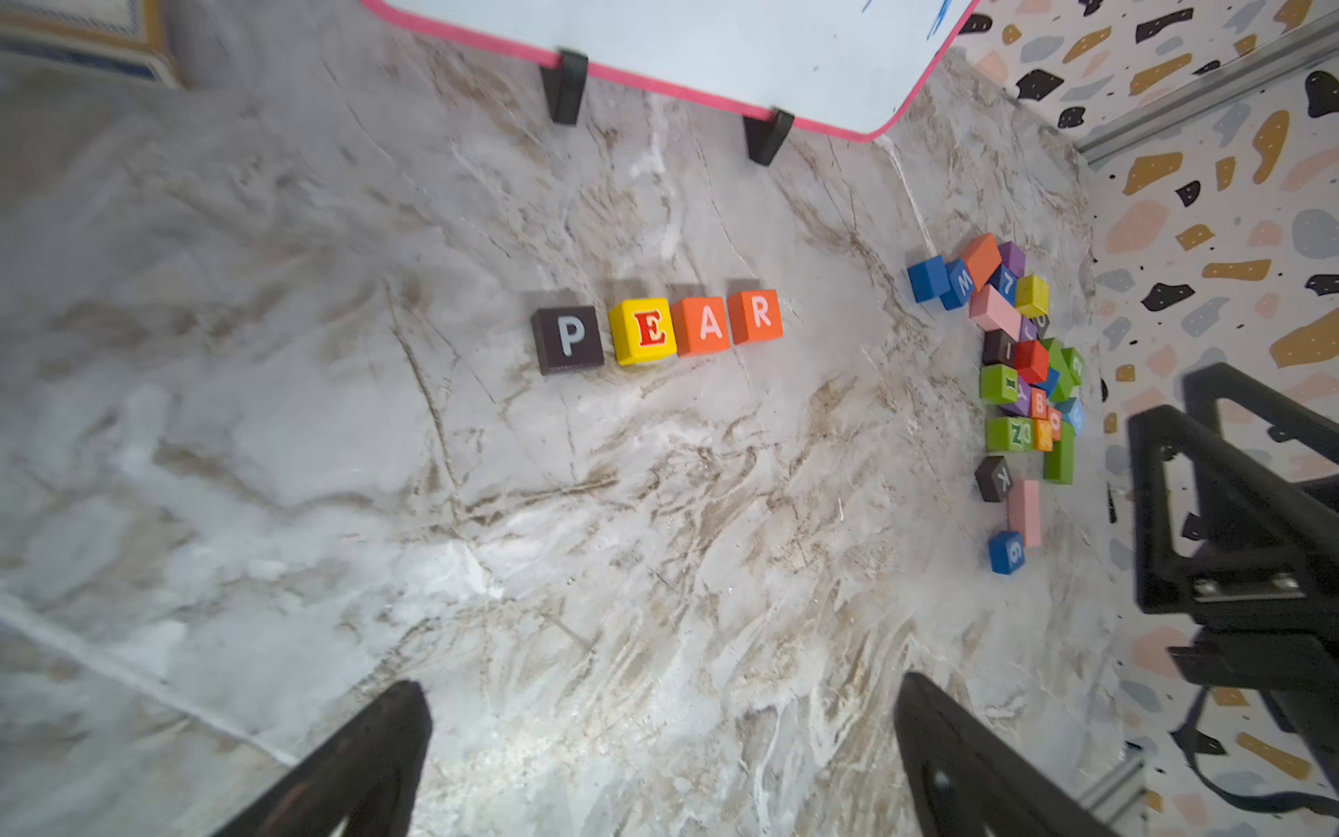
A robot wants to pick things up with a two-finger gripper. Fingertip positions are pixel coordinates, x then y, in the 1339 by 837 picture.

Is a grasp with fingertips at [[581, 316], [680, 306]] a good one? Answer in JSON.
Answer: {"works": true}

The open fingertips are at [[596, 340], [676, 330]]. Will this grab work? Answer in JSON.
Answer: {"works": true}

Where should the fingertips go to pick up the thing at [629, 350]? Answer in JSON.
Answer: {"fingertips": [[628, 281], [646, 387]]}

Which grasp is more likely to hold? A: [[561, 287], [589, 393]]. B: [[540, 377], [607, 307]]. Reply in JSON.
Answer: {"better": "A", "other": "blocked"}

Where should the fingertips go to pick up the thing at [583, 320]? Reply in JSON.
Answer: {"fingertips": [[529, 415], [587, 271]]}

